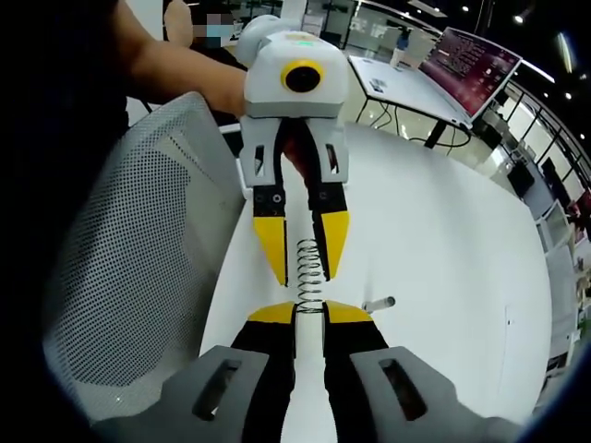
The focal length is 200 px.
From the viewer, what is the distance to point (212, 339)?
0.587 feet

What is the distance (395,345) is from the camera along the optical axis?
192 millimetres

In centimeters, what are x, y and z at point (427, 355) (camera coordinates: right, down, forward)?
(17.5, 19.4, 18.2)

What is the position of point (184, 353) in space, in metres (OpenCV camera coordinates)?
(-0.151, 0.172, 0.170)

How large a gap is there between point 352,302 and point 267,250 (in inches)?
6.08

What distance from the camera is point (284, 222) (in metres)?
0.129

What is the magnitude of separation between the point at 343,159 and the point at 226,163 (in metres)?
0.179

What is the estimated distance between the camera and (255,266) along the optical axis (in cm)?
23.7

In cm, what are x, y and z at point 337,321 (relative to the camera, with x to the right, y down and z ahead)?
(1.7, 5.0, 8.4)

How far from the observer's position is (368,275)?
24.6 centimetres

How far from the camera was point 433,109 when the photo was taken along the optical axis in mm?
282

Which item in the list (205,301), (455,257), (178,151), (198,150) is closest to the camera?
(178,151)

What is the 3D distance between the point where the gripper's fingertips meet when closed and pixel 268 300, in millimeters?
106

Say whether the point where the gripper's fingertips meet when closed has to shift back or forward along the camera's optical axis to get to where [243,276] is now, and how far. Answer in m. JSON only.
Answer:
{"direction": "forward", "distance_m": 0.102}

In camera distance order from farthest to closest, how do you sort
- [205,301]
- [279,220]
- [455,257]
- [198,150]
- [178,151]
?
1. [455,257]
2. [205,301]
3. [198,150]
4. [178,151]
5. [279,220]

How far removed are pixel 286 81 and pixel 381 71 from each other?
46.2 cm

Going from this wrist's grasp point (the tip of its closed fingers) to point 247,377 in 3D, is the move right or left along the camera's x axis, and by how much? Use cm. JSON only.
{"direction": "left", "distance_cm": 2.1}

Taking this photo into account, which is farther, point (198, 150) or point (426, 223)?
point (426, 223)

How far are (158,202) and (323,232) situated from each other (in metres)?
0.171

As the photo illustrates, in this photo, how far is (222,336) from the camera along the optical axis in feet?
0.600

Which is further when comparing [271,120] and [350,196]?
[350,196]

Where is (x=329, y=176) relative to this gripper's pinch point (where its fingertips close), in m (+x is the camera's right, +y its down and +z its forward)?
(0.015, -0.092, 0.014)

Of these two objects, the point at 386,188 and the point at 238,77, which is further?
the point at 386,188

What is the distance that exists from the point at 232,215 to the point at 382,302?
234 millimetres

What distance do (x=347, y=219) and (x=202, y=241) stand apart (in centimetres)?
19.2

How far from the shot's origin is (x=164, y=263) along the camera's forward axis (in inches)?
6.84

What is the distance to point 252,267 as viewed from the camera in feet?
0.773
